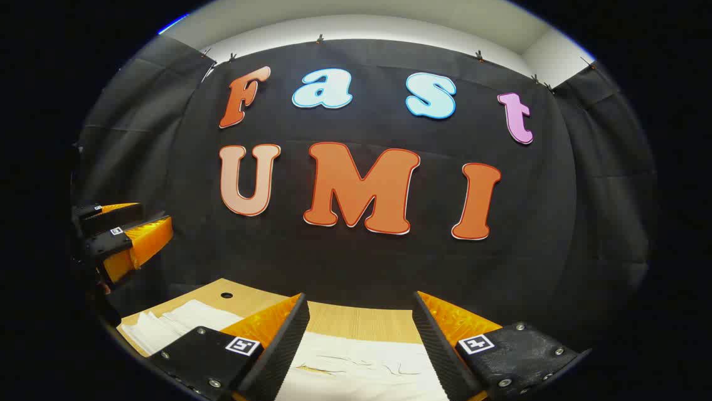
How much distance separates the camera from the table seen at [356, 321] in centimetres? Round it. about 57 centimetres
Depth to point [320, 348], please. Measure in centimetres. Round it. about 39 centimetres
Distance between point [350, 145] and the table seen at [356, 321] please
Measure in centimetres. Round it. about 66 centimetres
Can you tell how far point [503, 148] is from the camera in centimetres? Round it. about 59 centimetres
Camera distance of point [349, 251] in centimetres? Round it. about 65 centimetres
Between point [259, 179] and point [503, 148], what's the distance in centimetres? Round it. about 89 centimetres
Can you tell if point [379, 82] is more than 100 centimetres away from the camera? no
